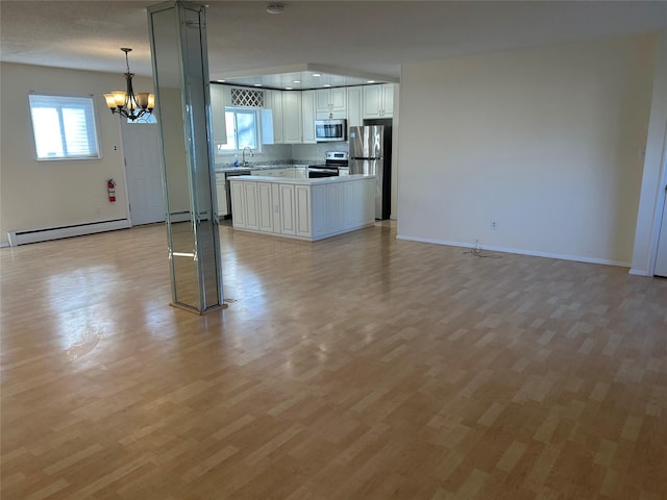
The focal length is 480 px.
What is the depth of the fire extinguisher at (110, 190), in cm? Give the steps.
Opposite edges: (110, 178), (111, 202)
Physical span: about 38.6 cm
Span in pixels = sqrt((111 - 110)^2 + (202 - 178)^2) = 24 px
Distance = focal length * physical span / span in pixels = 480 * 38.6 / 24 = 772.0 cm
